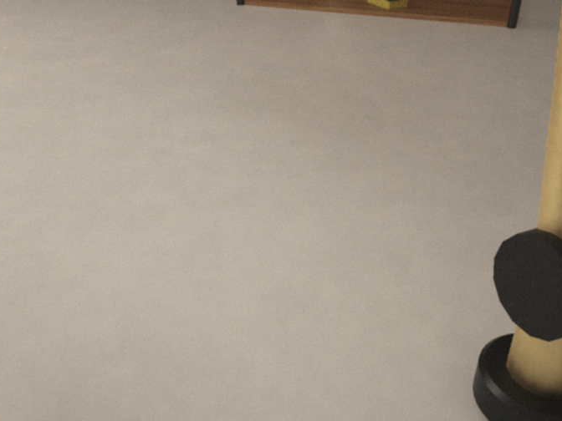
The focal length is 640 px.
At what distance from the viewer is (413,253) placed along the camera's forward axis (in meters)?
0.692

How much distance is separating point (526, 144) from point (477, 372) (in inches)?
21.22

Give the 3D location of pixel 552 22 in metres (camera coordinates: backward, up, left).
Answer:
(-1.574, 0.461, -0.667)

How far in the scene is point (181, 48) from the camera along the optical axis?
1337 mm

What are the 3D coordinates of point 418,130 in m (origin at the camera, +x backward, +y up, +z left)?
(-0.982, 0.123, -0.212)

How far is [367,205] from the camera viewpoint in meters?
0.779

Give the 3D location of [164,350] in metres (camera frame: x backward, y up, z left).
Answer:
(-0.554, -0.123, 0.102)

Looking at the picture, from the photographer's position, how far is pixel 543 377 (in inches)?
18.25

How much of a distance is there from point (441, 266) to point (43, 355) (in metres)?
0.400

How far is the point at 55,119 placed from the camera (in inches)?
39.15

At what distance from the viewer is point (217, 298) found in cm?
61.7

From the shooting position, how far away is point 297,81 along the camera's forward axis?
3.839 ft

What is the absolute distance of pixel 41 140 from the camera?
36.45 inches

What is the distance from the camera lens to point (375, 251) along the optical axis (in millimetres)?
693

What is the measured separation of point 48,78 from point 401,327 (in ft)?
2.839
